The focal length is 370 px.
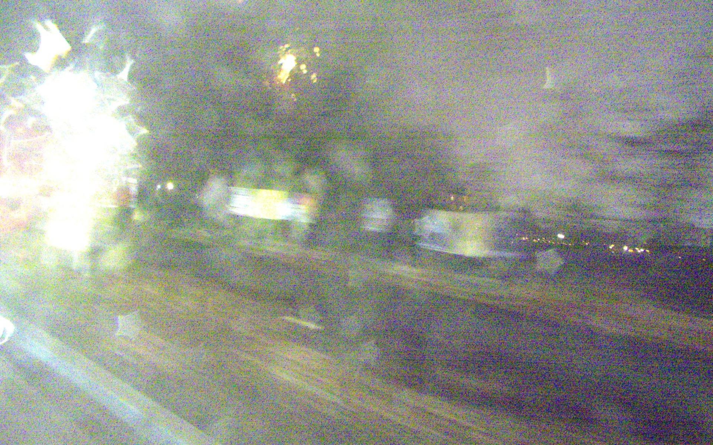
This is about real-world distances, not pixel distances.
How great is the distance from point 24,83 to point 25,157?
57.3 meters

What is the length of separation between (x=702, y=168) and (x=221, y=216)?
12809 millimetres

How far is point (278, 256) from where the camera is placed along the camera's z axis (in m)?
10.2

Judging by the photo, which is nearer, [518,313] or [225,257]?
[518,313]

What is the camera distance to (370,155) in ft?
10.4

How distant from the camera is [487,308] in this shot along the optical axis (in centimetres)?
701

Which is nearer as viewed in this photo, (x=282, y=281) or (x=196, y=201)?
(x=282, y=281)

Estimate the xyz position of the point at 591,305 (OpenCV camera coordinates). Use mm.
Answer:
(4220, 1264, 6641)

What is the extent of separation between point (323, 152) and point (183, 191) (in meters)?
6.84

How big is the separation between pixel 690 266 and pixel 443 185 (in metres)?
5.22

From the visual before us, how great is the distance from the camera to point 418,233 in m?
9.35

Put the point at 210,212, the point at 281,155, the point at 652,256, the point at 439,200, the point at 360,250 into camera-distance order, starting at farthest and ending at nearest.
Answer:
the point at 210,212, the point at 281,155, the point at 439,200, the point at 652,256, the point at 360,250

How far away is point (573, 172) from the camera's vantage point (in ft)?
23.3

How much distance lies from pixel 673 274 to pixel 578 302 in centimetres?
147

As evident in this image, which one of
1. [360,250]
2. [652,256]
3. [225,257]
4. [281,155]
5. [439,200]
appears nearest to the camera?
[360,250]

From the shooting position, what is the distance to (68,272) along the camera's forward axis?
6015 millimetres

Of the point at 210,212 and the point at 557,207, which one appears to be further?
the point at 210,212

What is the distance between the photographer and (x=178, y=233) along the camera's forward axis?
12927mm

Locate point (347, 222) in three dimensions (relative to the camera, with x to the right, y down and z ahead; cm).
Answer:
(-9, -8, 322)

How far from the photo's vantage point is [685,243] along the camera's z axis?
6.17 metres

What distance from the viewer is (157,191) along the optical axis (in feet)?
46.9

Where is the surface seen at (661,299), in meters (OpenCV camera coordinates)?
(5.65, 1.20, 6.81)

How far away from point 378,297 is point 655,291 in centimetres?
475
